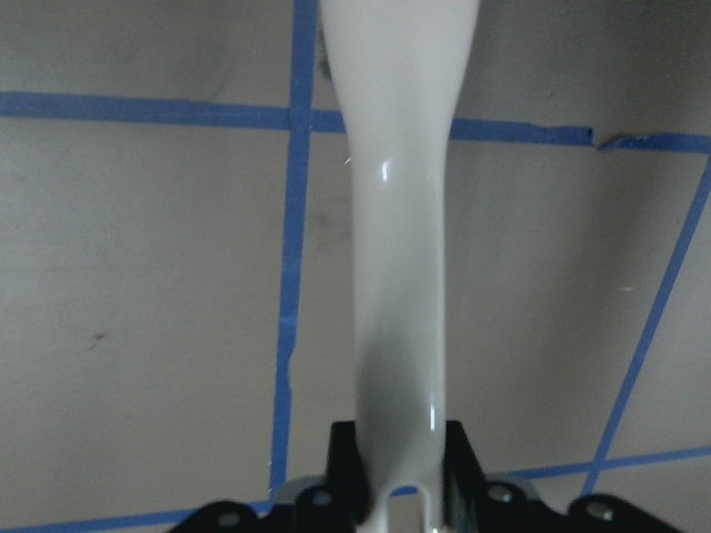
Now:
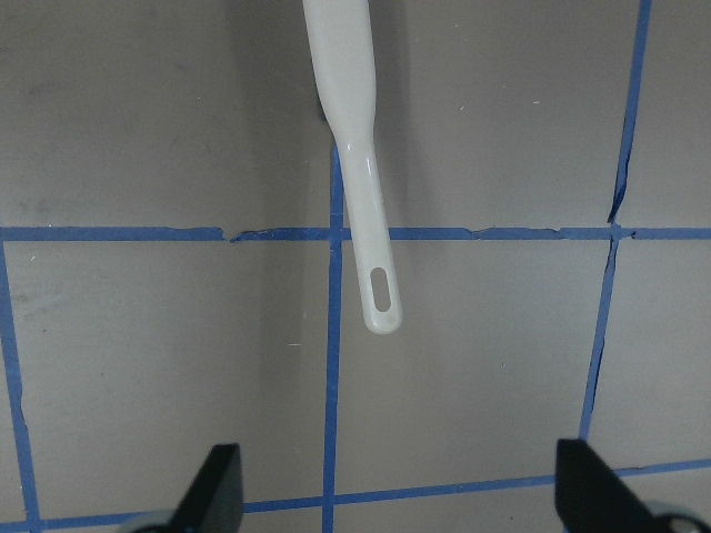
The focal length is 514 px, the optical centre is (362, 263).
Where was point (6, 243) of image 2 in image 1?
[311, 133]
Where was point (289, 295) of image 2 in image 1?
[640, 226]
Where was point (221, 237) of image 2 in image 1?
[589, 141]
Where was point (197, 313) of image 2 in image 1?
[529, 245]
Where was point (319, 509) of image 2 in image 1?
[585, 474]
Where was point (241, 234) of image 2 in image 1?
[614, 139]
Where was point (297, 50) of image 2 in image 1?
out of view
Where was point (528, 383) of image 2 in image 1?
out of view
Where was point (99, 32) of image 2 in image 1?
out of view
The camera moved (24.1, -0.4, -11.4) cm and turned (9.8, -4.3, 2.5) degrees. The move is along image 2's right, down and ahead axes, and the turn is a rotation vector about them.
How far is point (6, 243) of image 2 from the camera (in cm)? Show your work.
Match in image 1: (311, 133)
Lens distortion: small
Corrected for the turn = (311, 133) rotated by (-9.8, 4.3, -2.5) degrees = (347, 225)
Disparity in x = 347 - 6 = 341 px
Pixels from centre = 347 - 362 = -15 px
Depth = (focal length * move right - pixels from centre * move ahead) / disparity = (514 * 24.1 - (-15) * (-11.4)) / 341 = (12387.4 - 171) / 341 = 12216.4 / 341 = 35.8 cm
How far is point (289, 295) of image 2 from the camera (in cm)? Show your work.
Match in image 1: (640, 226)
Lens distortion: small
Corrected for the turn = (640, 226) rotated by (-9.8, 4.3, -2.5) degrees = (692, 301)
Disparity in x = 692 - 289 = 403 px
Pixels from centre = 692 - 362 = 330 px
Depth = (focal length * move right - pixels from centre * move ahead) / disparity = (514 * 24.1 - 330 * (-11.4)) / 403 = (12387.4 - (-3762)) / 403 = 16149.4 / 403 = 40.1 cm
